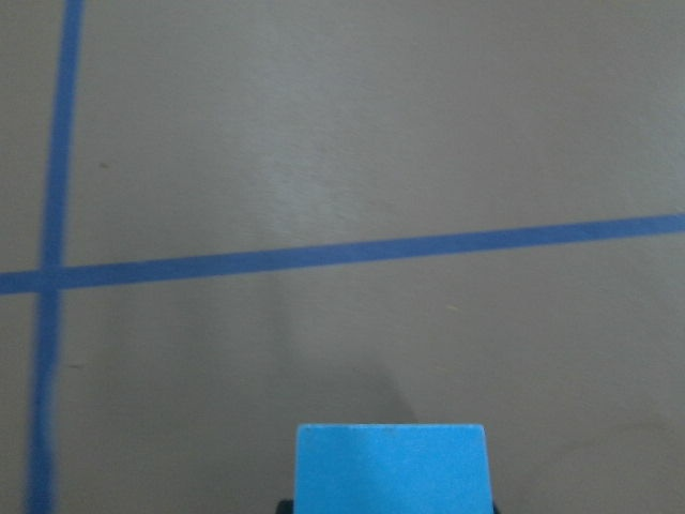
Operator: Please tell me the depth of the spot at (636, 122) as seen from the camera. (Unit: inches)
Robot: 11 in
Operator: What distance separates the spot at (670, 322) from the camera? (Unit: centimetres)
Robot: 23 cm
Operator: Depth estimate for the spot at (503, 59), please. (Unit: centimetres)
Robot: 30 cm
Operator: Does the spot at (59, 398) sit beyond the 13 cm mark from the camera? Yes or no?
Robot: yes
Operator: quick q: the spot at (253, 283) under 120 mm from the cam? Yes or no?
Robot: no
